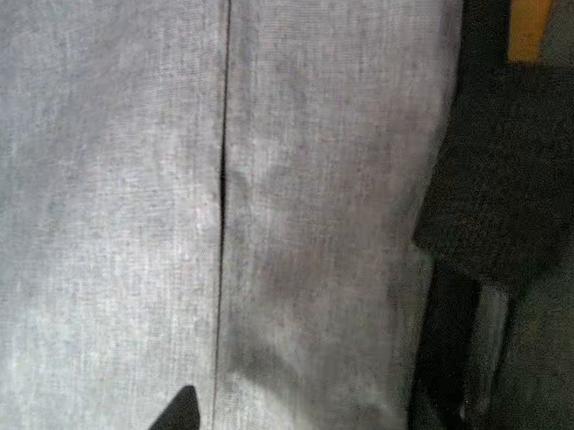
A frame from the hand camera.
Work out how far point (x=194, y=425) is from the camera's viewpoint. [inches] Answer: ~3.7 inches
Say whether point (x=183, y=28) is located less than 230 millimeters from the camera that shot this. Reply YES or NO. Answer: YES
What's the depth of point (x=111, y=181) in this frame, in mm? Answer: ~115 millimeters
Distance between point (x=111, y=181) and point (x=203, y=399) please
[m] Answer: ~0.072 meters
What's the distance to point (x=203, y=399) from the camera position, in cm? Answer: ~10.8 centimeters
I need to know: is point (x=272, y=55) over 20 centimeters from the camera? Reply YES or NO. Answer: NO
